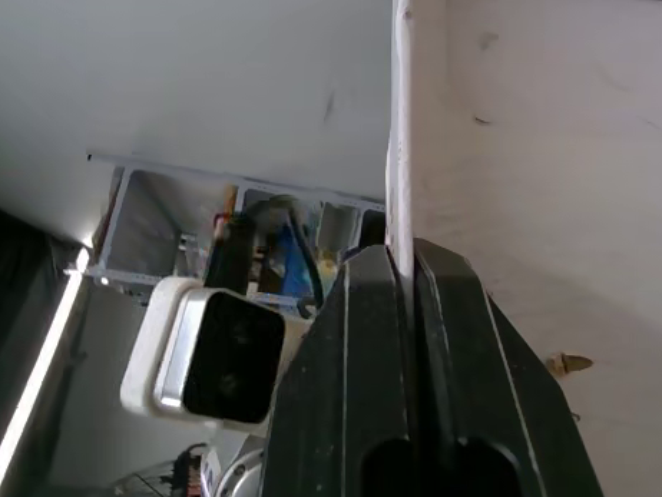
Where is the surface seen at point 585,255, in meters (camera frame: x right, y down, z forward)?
(0.057, 0.002, 0.125)

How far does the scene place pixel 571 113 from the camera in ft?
0.458

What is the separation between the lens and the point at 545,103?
0.139m

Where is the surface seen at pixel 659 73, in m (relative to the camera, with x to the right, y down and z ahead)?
(0.091, -0.048, 0.149)

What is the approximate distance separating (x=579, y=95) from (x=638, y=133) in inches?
0.71

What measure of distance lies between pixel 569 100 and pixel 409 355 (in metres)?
0.103

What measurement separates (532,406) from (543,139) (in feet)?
0.298

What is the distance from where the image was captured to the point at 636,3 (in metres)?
0.157

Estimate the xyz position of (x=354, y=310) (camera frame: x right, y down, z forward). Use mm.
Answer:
(3, 8, 71)

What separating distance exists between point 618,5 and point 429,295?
13.3cm

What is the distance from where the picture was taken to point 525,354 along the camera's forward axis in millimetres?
66

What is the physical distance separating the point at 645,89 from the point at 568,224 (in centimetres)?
5.1

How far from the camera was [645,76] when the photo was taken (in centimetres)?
14.8

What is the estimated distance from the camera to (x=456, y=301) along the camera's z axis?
0.071 metres

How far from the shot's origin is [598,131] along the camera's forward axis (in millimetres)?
139

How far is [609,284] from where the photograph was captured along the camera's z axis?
0.122 metres

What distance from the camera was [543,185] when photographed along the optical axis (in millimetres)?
131

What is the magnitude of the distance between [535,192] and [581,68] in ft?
0.141
